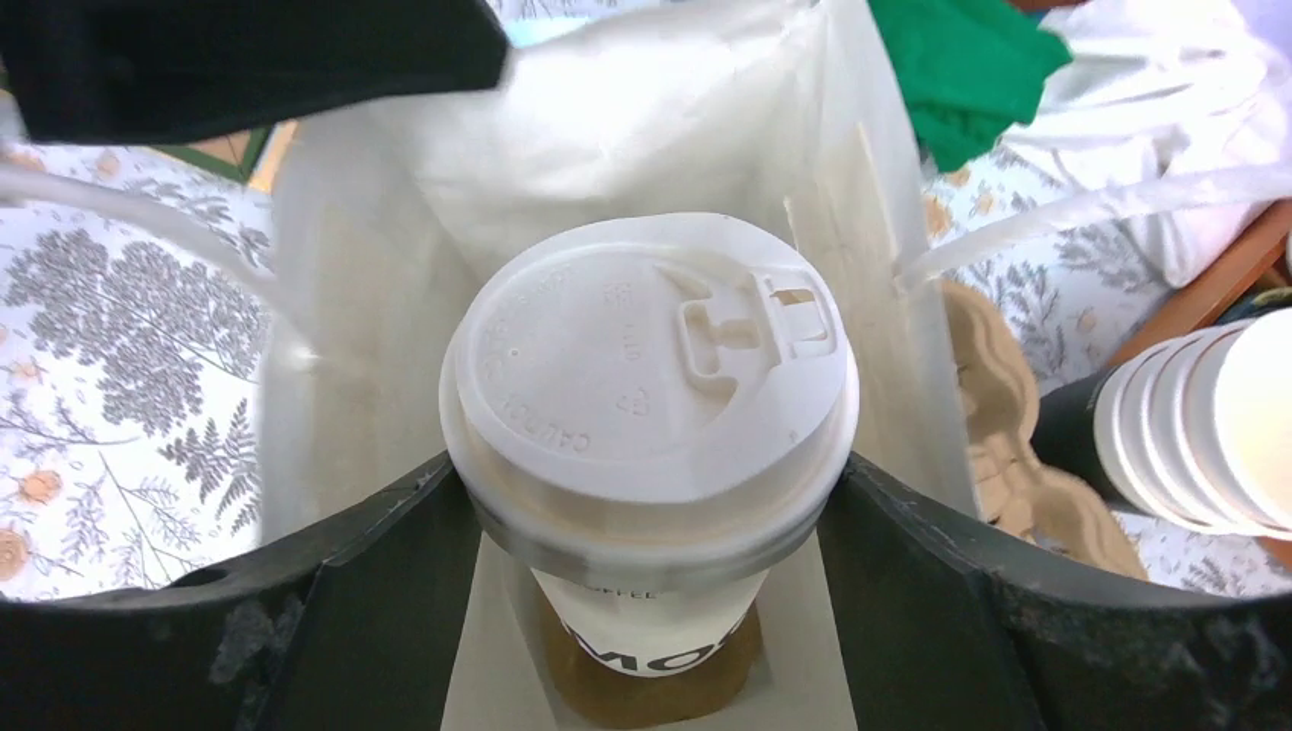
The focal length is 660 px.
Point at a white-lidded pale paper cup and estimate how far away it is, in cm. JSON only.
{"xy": [652, 387], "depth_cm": 12.6}
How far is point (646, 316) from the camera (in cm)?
13.9
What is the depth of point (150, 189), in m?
0.396
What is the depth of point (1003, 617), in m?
0.068
